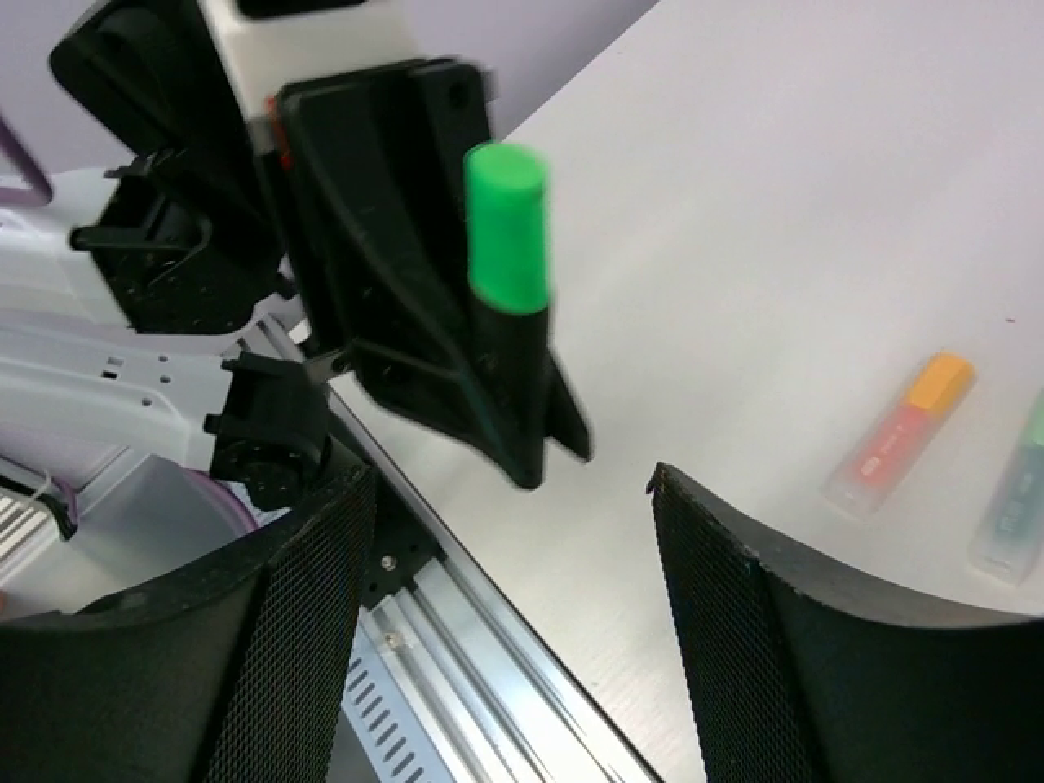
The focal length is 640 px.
The orange pen @ 901,433 has a width of 27 mm.
A string stretched from the pale pen @ 1015,498 to the orange pen @ 901,433 would measure 62 mm.
From one end to the other, the orange pen @ 901,433 is roughly 113 mm.
